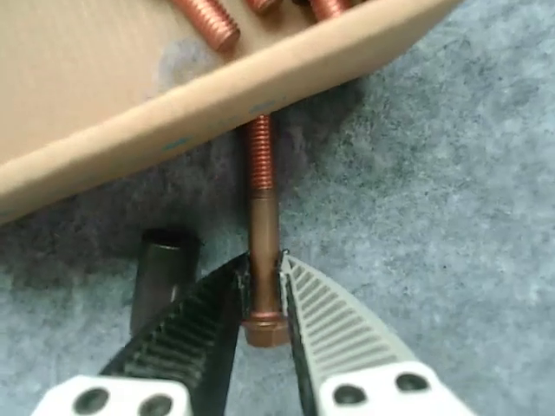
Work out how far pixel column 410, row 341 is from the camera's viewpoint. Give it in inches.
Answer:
Maybe 5.3 inches.
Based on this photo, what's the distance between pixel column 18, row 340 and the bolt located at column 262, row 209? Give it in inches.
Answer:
That's roughly 3.9 inches.
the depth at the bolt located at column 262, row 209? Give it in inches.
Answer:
Depth: 4.7 inches.
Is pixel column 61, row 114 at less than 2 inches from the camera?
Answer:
Nope
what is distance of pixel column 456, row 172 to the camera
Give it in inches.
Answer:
That's 4.9 inches.
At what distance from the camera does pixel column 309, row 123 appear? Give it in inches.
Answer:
Pixel column 309, row 123 sits about 4.8 inches away.
